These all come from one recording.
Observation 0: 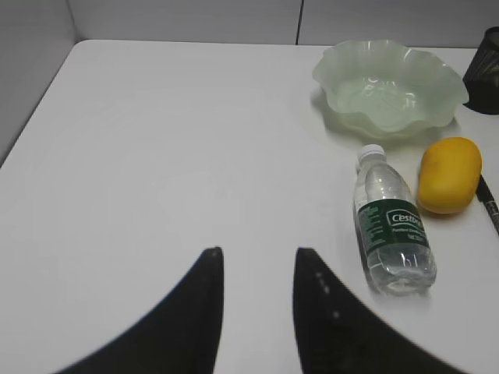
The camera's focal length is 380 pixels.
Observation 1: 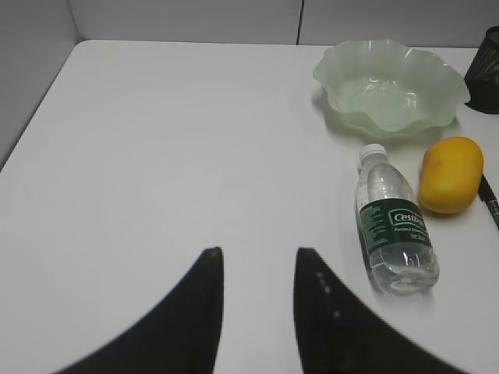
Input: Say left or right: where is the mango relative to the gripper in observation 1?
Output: Right.
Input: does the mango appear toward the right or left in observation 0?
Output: Right.
